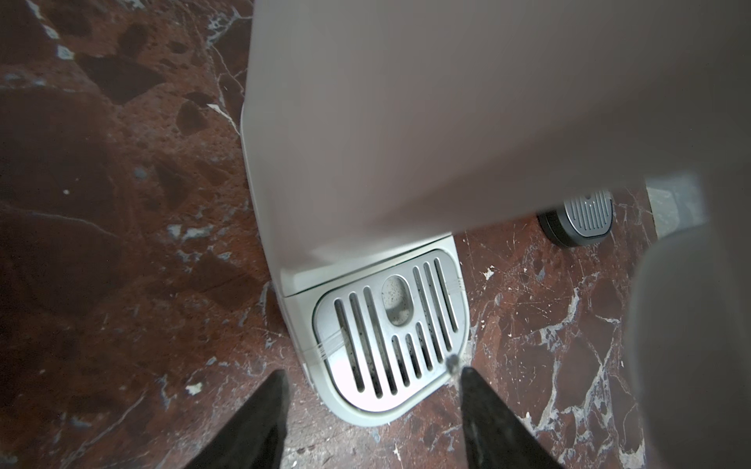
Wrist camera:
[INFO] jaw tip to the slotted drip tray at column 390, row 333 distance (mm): 59
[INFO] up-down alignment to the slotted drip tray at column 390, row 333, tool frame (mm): down by 30
